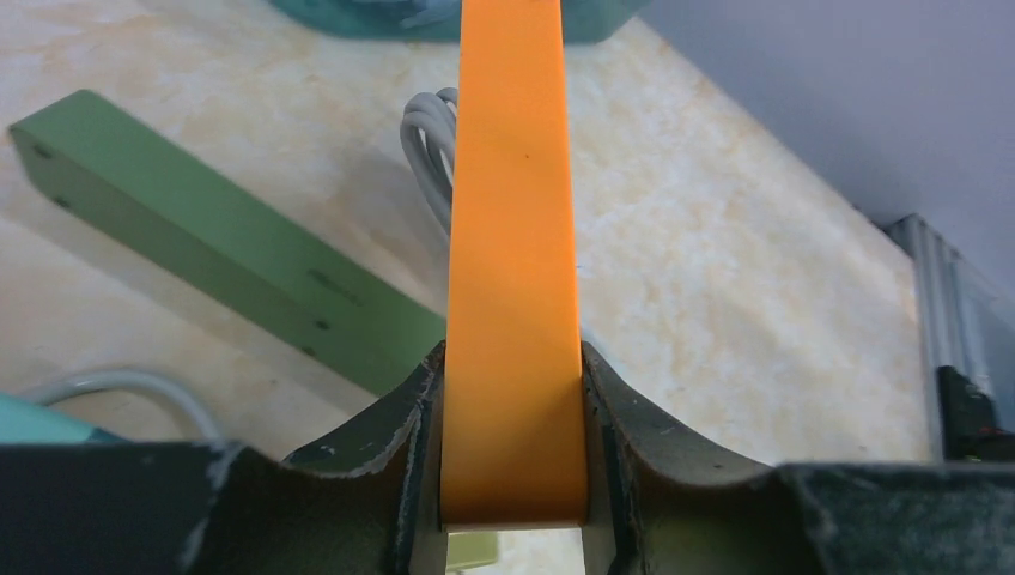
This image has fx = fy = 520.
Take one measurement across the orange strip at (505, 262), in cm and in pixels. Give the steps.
True span ≈ 3.0 cm
Edges: (451, 262), (575, 262)
Span in the image = 575 − 451 = 124 px
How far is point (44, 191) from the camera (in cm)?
19.9
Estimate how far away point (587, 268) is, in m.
0.331
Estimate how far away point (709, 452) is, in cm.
7.5
